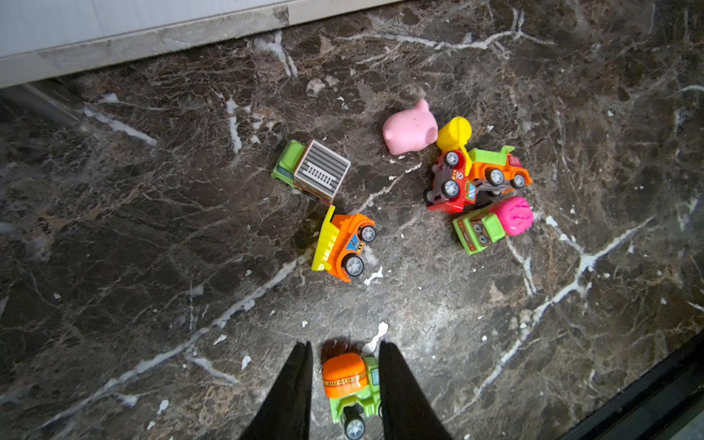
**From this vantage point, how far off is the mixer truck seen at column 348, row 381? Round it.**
Somewhere near 16 centimeters.

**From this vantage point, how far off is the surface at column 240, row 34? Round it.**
Somewhere near 14 centimeters.

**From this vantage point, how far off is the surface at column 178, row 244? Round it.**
Somewhere near 17 centimeters.

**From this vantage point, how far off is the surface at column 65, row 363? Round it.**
Somewhere near 15 centimeters.

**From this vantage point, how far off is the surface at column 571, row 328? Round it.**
Somewhere near 22 centimeters.

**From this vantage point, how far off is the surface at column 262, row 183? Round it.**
Somewhere near 19 centimeters.

